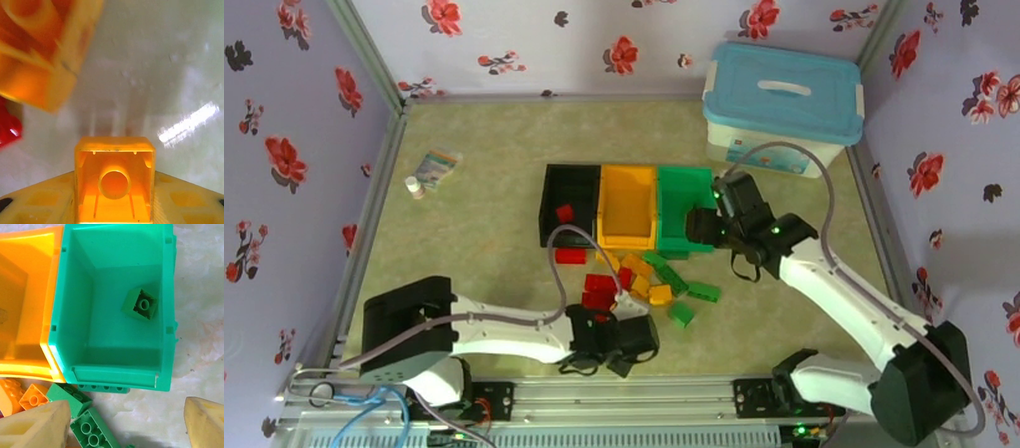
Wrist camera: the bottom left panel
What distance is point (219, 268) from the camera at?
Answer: 22.8 centimeters
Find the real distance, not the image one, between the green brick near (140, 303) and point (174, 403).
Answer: 12.8 centimeters
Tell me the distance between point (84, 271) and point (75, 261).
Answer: 2.6 centimeters
